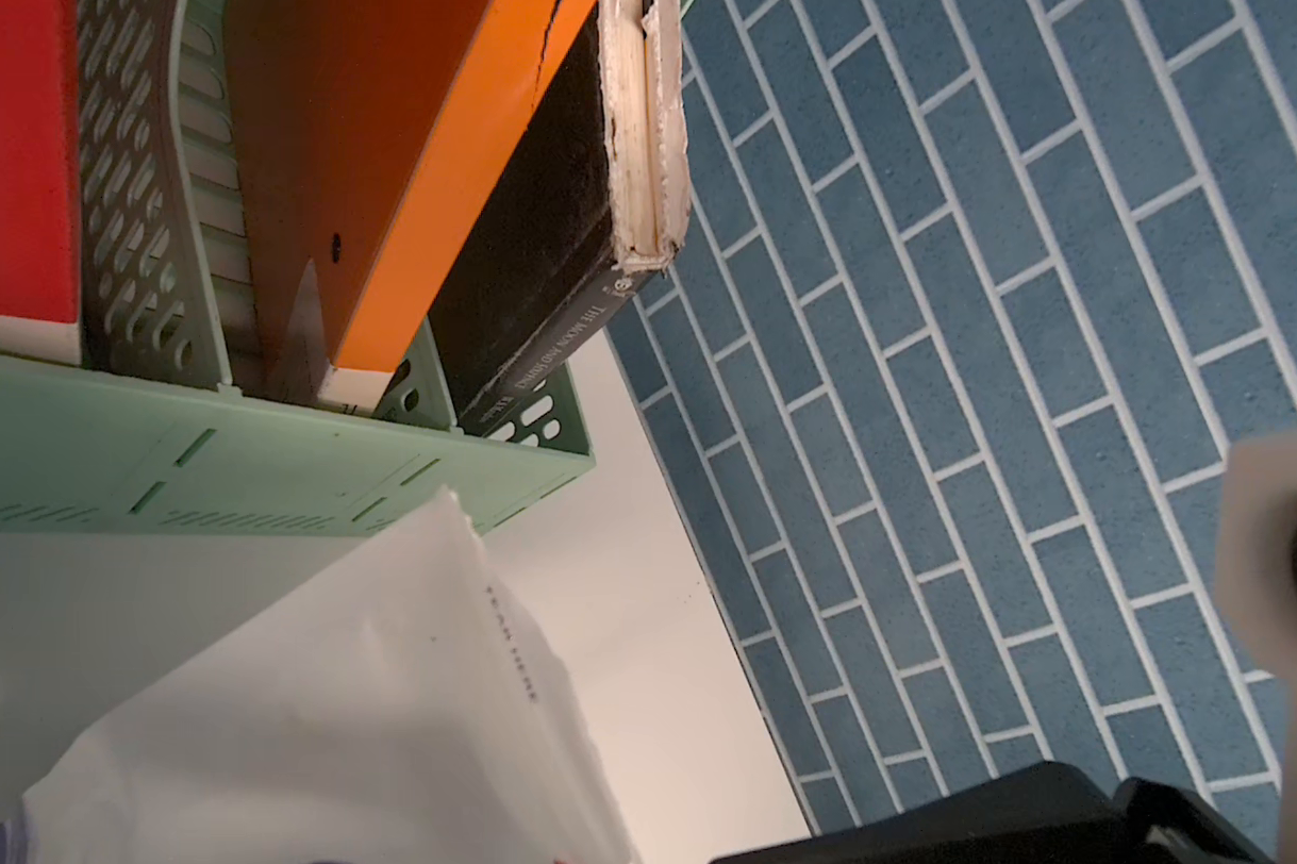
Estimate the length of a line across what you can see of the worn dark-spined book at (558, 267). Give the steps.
Real size ≈ 14.1 cm
Edges: (471, 432), (679, 42)
Apparent size = √((679 - 471)² + (432 - 42)²) = 442 px
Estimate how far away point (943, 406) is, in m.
0.505
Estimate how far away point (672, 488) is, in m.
0.615
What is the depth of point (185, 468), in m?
0.211
